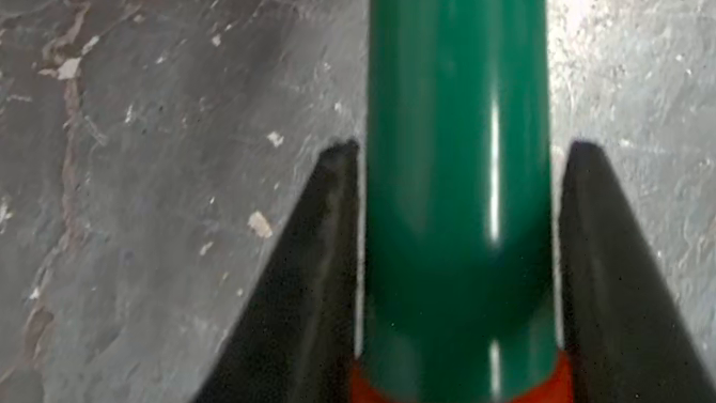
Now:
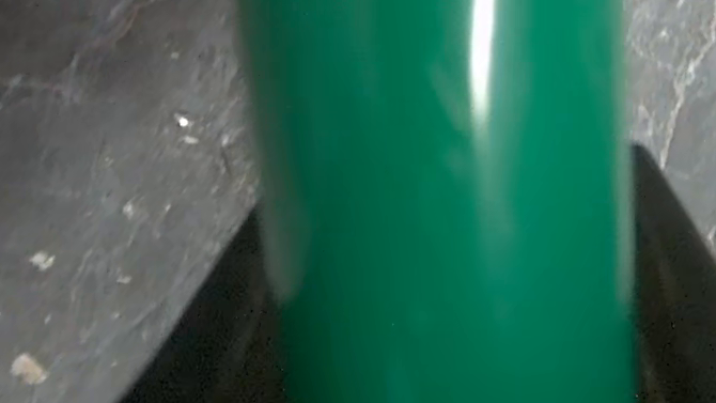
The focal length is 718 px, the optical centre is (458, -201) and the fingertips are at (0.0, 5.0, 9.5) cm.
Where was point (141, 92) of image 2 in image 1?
[352, 15]
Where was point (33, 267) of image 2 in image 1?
[269, 143]
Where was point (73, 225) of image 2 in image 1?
[298, 113]
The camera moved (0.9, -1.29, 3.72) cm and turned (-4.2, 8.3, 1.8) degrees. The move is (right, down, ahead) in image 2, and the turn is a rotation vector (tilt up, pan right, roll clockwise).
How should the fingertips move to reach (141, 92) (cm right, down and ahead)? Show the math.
In image 1: (352, 15)
Lens distortion: small
Without the rotation = (352, 15) rotated by (4.2, -8.3, -1.8) degrees = (252, -31)
Shift in y = -31 − 92 = -123 px
Pixels from centre = -31 − (-201) = 170 px
Depth = (focal length × move down − pixels from centre × move ahead) ÷ shift = (718 × (-1.29) − 170 × 3.72) ÷ (-123) = (-926.22 − 632.4) ÷ (-123) = -1558.62 ÷ (-123) = 12.7 cm
Right of the camera ≈ -5.6 cm
Down from the camera ≈ 4.9 cm
From the fingertips = (right, down, depth) − fingertips = (-5.6, 4.9, 12.7) − (0.0, 5.0, 9.5) = (-5.6, -0.1, 3.2) cm
Between the fingers? no
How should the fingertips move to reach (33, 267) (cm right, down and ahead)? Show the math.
In image 1: (269, 143)
Lens distortion: small
Without the rotation = (269, 143) rotated by (4.2, -8.3, -1.8) degrees = (171, 103)
Shift in y = 103 − 267 = -164 px
Pixels from centre = 103 − (-201) = 304 px
Depth = (focal length × move down − pixels from centre × move ahead) ÷ shift = (718 × (-1.29) − 304 × 3.72) ÷ (-164) = (-926.22 − 1130.88) ÷ (-164) = -2057.1 ÷ (-164) = 12.5 cm
Right of the camera ≈ -7.4 cm
Down from the camera ≈ 7.6 cm
From the fingertips = (right, down, depth) − fingertips = (-7.4, 7.6, 12.5) − (0.0, 5.0, 9.5) = (-7.4, 2.6, 3.0) cm
Between the fingers? no
